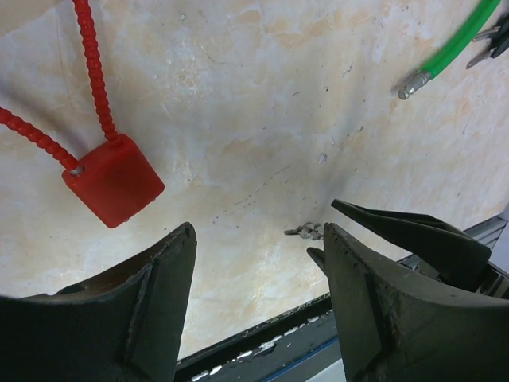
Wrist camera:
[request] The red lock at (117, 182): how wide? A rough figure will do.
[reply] 33 mm
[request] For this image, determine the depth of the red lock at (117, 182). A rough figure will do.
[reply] 141 mm
